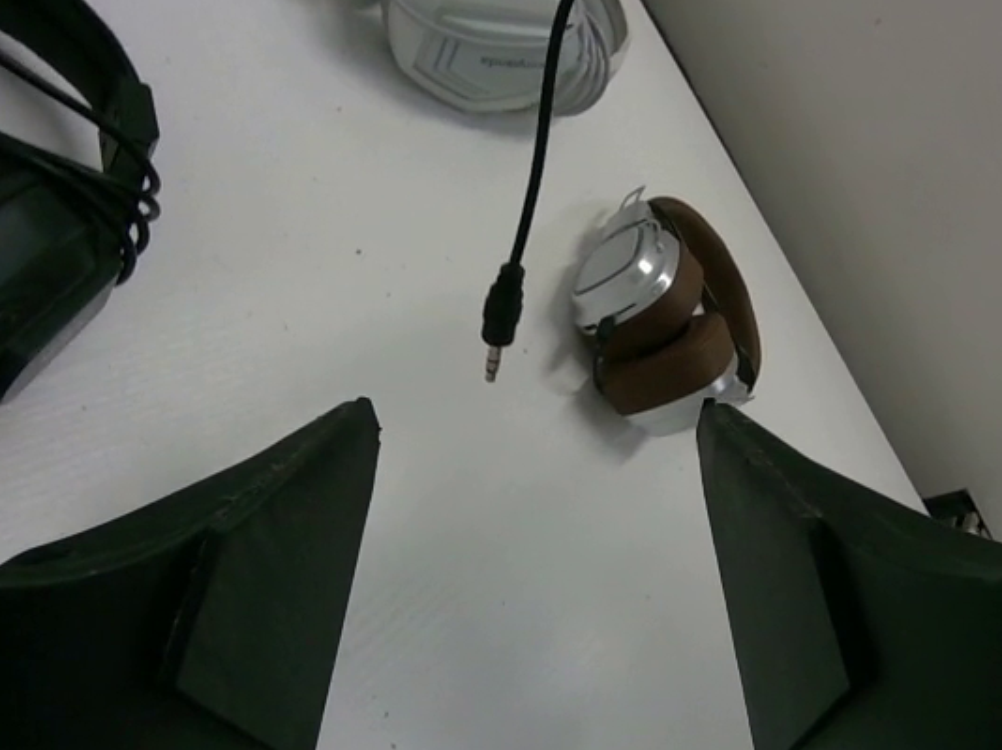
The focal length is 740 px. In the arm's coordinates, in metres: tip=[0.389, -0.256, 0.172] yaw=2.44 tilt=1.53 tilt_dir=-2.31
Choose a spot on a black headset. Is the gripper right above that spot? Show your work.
Black headset: at (55, 227)
Where the gripper would land: (230, 606)
Error right in the picture ≈ -0.092 m
Error up in the picture ≈ 0.066 m
Picture right, in the arm's axes = (cos(yaw), sin(yaw)) = (cos(2.44), sin(2.44)) = (-0.764, 0.645)
Picture up, in the arm's axes = (-sin(yaw), cos(yaw)) = (-0.645, -0.764)
Move = error right × picture right + error up × picture up = -0.092 × (-0.764, 0.645) + 0.066 × (-0.645, -0.764) = (0.028, -0.110) m
Target = tip + move = (0.389, -0.256) + (0.028, -0.110) = (0.417, -0.366) m
Length of the move = √(0.028² + (-0.110)²) = 0.114 m
Lined up (within 0.02 m)? 0.114 ≥ 0.02, so no
